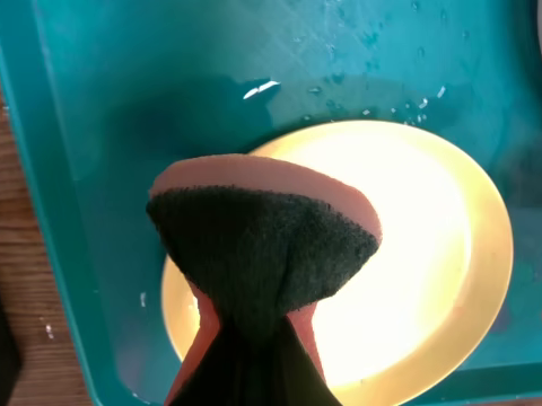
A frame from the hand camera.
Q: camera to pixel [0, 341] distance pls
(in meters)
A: Roughly 0.193 meters
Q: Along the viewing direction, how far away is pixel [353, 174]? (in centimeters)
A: Roughly 19.2 centimeters
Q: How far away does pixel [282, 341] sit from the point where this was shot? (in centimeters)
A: Roughly 7.6 centimeters
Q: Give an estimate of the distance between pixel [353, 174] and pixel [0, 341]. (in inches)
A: Roughly 8.3 inches
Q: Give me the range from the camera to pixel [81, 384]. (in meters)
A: Roughly 0.224 meters
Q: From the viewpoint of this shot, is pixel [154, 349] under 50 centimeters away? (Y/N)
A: Y
